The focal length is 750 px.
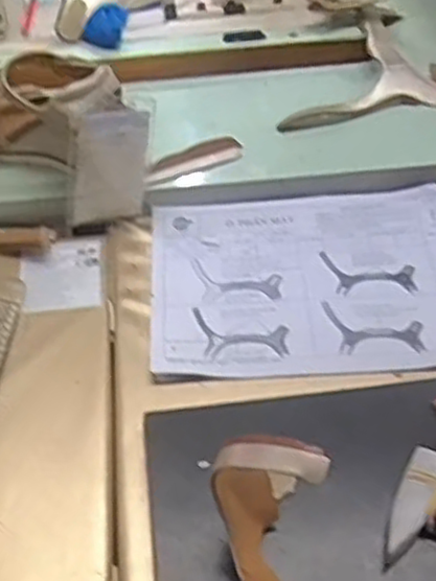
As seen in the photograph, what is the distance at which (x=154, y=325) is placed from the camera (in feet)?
2.110

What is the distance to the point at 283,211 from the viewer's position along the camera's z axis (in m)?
0.731

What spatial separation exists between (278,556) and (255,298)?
0.254 m

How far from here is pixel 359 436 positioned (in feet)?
1.757

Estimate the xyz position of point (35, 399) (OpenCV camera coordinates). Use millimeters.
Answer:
(-147, 88, 584)

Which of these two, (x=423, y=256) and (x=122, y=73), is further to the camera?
(x=122, y=73)

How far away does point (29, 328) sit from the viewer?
63.9 centimetres

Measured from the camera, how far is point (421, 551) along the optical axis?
473 millimetres

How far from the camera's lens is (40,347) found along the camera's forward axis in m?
0.625

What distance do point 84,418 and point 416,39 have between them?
606mm

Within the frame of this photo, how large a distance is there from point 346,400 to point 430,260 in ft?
0.624

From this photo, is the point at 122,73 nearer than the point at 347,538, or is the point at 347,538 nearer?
the point at 347,538

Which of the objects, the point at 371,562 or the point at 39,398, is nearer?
the point at 371,562

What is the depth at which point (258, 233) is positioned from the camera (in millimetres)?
719

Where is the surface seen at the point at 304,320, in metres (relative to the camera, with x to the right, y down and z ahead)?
(0.073, 0.027, 0.643)

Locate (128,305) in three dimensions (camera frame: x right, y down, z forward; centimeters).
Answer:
(-8.1, 1.5, 66.3)

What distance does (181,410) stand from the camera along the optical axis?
0.557 m

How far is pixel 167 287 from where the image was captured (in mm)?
675

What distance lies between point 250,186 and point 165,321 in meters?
0.177

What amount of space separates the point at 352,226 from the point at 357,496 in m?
0.297

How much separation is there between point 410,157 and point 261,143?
0.150 meters

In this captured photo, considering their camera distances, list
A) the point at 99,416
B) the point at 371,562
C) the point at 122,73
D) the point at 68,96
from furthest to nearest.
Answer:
the point at 122,73 → the point at 68,96 → the point at 99,416 → the point at 371,562

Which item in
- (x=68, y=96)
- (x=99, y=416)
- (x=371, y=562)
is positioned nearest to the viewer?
(x=371, y=562)
